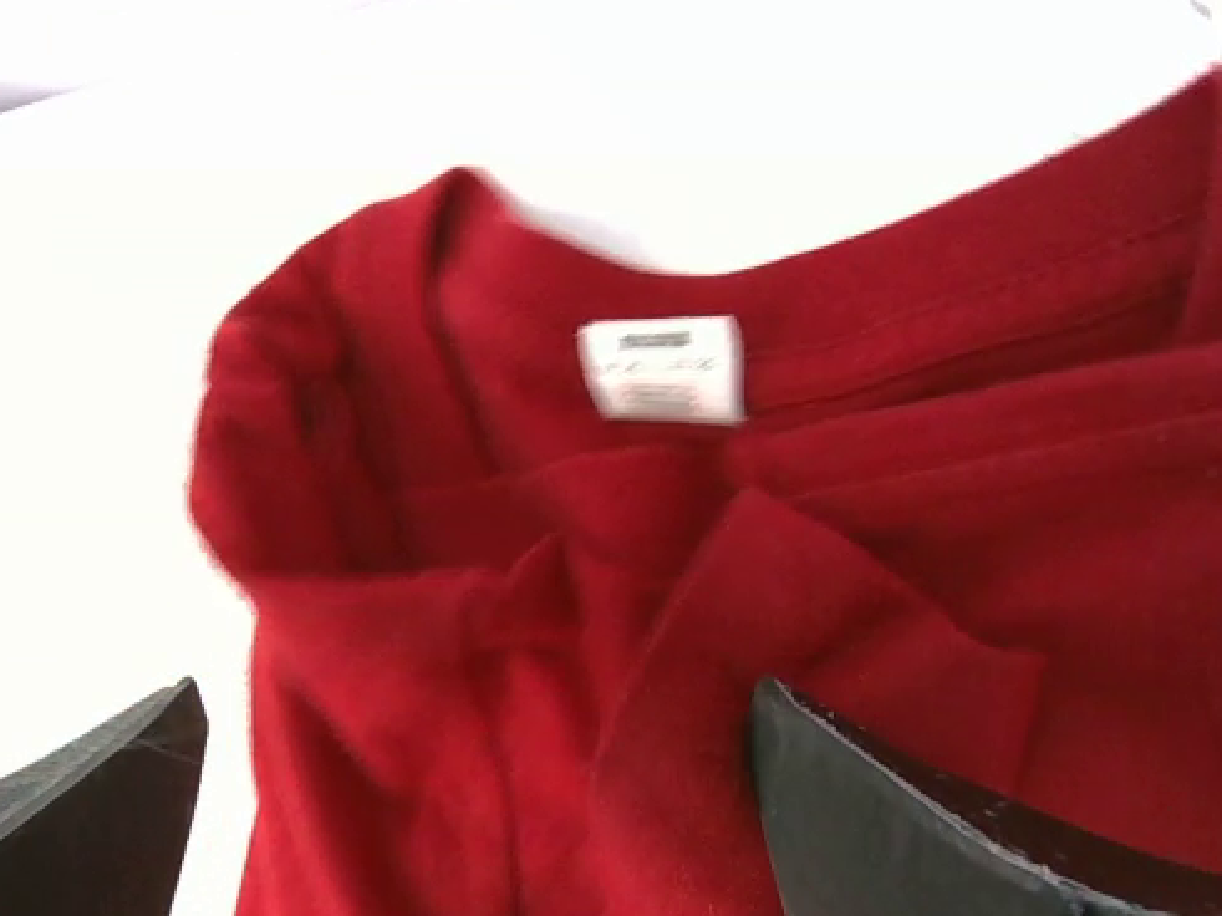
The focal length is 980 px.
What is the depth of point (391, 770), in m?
0.198
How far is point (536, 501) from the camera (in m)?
0.188
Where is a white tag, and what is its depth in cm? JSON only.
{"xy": [670, 372], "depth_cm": 17.9}
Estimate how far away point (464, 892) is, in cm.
19.8
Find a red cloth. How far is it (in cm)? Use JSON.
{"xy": [991, 521], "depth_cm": 14.9}
